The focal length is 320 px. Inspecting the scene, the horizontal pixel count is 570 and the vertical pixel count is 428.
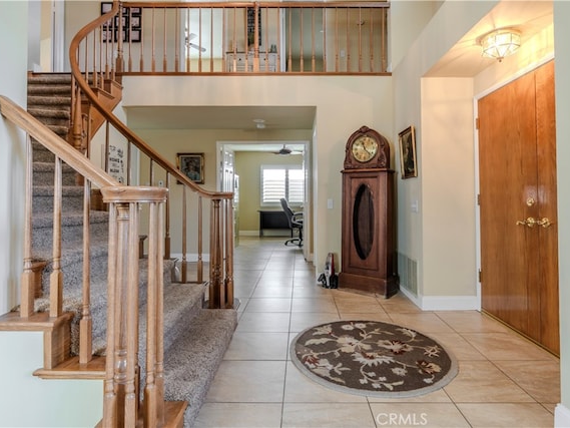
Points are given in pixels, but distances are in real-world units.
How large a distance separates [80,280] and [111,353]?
2.94ft

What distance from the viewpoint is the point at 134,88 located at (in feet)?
13.2

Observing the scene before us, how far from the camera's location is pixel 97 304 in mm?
1546

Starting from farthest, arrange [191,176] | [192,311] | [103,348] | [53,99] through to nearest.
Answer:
1. [191,176]
2. [53,99]
3. [192,311]
4. [103,348]

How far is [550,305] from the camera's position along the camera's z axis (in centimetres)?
207

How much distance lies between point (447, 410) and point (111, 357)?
151 cm

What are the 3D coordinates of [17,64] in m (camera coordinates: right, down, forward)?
(-1.22, -0.68, 1.51)

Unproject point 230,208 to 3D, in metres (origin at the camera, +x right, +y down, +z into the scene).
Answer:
(-0.46, -0.04, 2.76)

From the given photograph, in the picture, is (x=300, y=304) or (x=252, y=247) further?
(x=252, y=247)

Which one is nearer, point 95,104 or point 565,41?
point 565,41

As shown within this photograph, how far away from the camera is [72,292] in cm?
167

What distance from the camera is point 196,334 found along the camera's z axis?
207cm

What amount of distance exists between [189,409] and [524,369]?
75.1 inches

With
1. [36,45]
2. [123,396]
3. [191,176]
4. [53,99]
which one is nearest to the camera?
[123,396]

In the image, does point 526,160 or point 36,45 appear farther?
point 36,45

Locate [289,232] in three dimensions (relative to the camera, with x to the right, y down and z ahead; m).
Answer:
(0.14, 0.56, 9.96)

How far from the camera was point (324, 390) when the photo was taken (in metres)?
1.70

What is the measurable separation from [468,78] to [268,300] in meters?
2.90

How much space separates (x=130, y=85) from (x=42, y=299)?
3260 mm

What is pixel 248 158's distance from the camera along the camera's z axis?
9.88m

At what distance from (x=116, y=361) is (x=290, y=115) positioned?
3.97 m

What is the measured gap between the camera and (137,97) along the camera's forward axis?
402 centimetres

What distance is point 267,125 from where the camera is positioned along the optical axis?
514 centimetres
